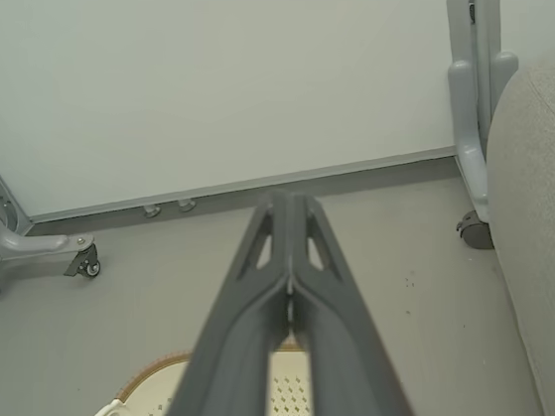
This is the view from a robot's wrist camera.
Query: How far apart are the spot at [408, 146] and the spot at [527, 27] in real space, point to point?
Result: about 271 mm
Query: I need to know if the spot at [408, 146] is closer than 2000 mm to the camera. (Y/N)
Result: Y
Query: What distance separates the spot at [103, 143] from the spot at [406, 140]?
Result: about 586 mm
